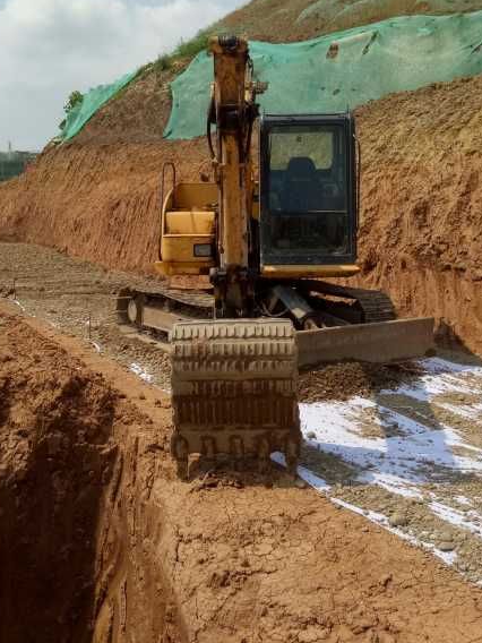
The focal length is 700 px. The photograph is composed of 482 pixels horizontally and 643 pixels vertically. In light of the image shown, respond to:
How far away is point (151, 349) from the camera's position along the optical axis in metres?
8.50

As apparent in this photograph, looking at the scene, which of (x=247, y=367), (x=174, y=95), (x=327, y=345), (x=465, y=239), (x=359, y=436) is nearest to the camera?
(x=247, y=367)

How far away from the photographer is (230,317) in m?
7.18

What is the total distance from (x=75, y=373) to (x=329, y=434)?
2.16m

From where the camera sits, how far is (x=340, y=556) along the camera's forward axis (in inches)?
150

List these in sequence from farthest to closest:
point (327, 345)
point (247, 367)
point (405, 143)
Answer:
point (405, 143), point (327, 345), point (247, 367)

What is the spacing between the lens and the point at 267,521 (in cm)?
417

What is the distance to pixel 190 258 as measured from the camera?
7.76 m

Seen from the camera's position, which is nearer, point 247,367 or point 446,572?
point 446,572

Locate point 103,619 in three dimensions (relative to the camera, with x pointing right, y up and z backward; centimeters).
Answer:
(-97, -207, -517)

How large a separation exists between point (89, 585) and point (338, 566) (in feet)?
8.04

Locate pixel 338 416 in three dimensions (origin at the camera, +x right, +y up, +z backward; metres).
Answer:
(0.83, -0.79, -6.07)

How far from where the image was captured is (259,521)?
4.17 metres

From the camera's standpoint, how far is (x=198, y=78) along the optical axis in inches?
775

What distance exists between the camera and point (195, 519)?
4254 millimetres

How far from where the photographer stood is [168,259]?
306 inches

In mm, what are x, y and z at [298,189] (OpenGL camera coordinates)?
(599, 1383, -7269)

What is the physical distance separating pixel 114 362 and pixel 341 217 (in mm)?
2961

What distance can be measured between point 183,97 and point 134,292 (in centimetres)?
1187

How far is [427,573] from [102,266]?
14940 mm

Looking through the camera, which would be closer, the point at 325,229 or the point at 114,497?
the point at 114,497

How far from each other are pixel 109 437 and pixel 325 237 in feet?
10.2

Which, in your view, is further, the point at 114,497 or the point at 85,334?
the point at 85,334
